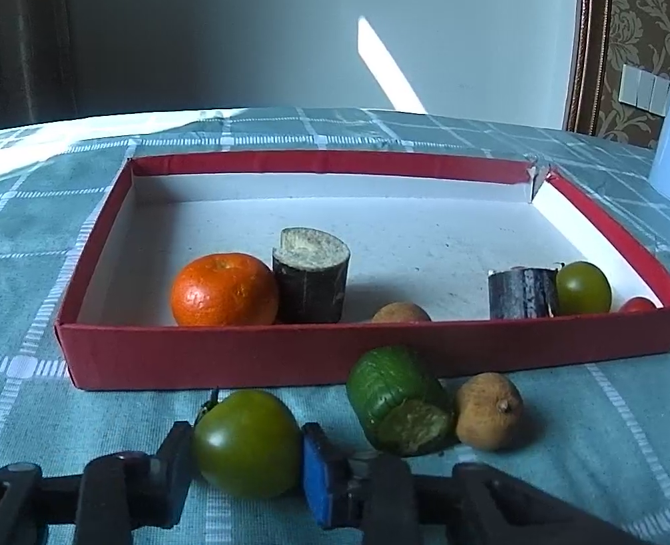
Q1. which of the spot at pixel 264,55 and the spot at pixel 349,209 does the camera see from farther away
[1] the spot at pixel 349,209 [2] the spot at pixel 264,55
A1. [2] the spot at pixel 264,55

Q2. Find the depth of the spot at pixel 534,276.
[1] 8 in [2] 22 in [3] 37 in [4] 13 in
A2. [1] 8 in

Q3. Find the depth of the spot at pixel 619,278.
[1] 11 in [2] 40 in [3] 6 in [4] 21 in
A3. [1] 11 in

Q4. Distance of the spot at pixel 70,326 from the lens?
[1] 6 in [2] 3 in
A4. [1] 6 in

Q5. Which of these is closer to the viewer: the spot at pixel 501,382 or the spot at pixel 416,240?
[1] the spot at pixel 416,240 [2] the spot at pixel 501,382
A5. [2] the spot at pixel 501,382

